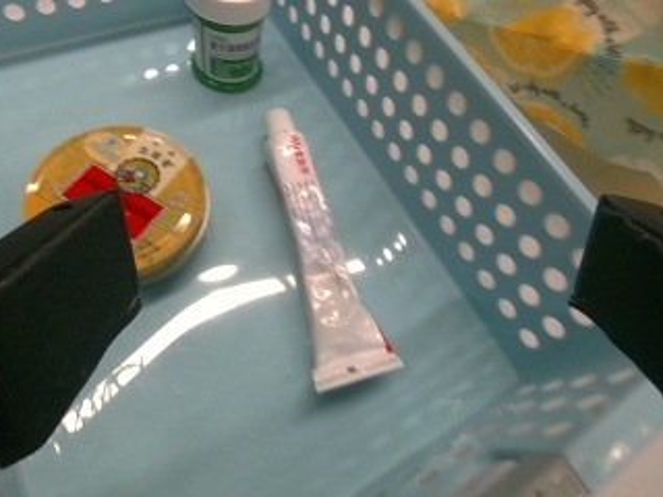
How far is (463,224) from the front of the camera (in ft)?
0.638

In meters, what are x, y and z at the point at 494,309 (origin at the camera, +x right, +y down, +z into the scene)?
(0.071, 0.027, 0.196)

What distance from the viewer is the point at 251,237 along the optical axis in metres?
0.207

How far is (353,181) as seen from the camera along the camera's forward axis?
0.758 feet

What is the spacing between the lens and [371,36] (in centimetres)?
20.2

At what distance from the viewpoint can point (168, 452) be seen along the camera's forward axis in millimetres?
165

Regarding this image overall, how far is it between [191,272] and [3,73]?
0.150 metres

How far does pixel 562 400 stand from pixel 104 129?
20.3cm

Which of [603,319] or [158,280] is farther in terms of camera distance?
[158,280]

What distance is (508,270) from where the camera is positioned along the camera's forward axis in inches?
7.14

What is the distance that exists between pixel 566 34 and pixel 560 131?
0.045m

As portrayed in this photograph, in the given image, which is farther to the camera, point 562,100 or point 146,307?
point 562,100

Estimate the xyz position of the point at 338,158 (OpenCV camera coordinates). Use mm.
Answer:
(4, -47, 236)

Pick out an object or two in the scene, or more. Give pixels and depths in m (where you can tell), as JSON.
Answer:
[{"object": "tube", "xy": [326, 266], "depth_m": 0.186}, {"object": "round tin", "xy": [127, 191]}]

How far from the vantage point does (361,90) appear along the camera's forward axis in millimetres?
223

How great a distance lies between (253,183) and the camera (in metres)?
0.220

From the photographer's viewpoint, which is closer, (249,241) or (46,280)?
(46,280)

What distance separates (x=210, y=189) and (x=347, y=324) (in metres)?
0.094
